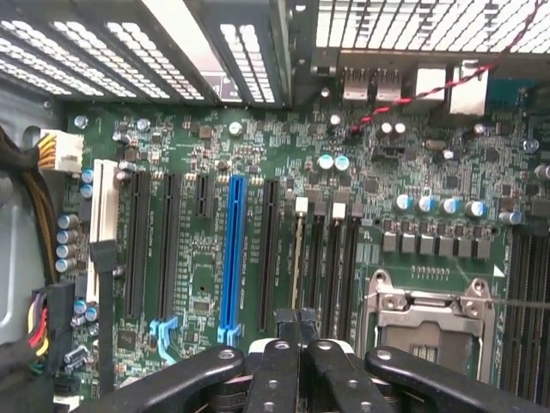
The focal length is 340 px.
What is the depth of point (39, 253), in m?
0.21
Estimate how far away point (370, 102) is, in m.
0.20
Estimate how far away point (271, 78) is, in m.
0.16
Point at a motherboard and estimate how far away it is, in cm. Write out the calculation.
Pixel: (245, 214)
Opposite edges: (66, 252), (517, 239)
Apparent span = sqrt((517 - 66)^2 + (252 - 239)^2) = 451 px
Physical span: about 27.1 cm
Distance from the camera = focal length * physical span / apparent span = 340 * 27.1 / 451 = 20.4 cm
